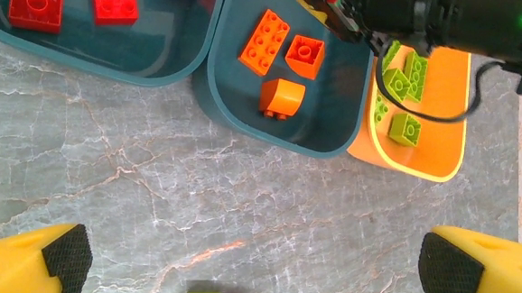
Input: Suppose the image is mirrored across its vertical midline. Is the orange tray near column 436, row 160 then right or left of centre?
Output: Left.
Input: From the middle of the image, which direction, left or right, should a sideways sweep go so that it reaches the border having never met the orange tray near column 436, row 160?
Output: Left.
